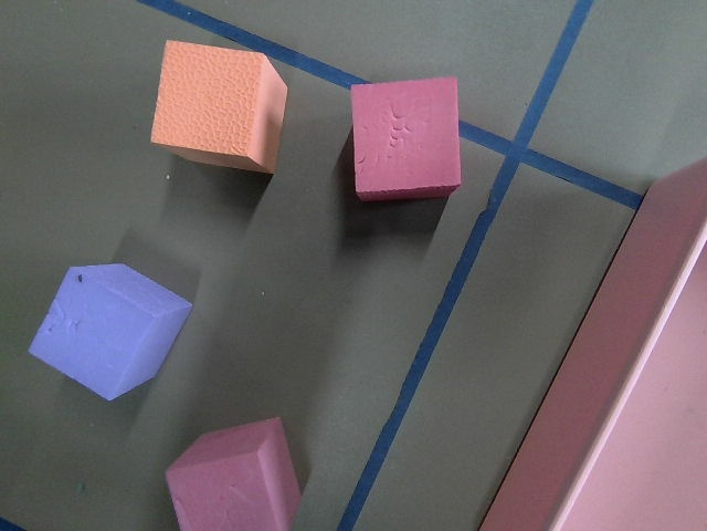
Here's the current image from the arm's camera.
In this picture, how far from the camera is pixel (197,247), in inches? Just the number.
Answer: 14.1
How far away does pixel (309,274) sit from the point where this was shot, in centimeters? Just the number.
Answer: 35.2
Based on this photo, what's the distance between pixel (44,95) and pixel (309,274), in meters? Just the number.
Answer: 0.230
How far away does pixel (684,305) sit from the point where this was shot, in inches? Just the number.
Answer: 13.0
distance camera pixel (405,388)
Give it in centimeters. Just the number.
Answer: 34.8
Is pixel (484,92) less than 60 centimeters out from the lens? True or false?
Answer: true
